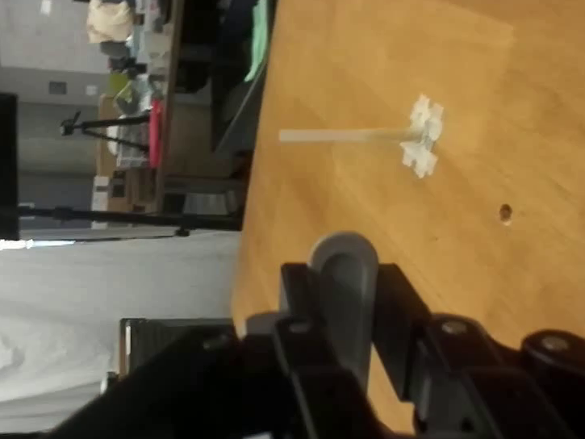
For the spot at [303, 409] versus the spot at [527, 314], closer to the camera is the spot at [303, 409].
Of the spot at [96, 279] and the spot at [133, 424], the one nearer the lens is the spot at [133, 424].
The distance between the lens and the spot at [156, 18] is 2.37m.
The distance from the camera to the spot at [91, 236] is 1.92m.
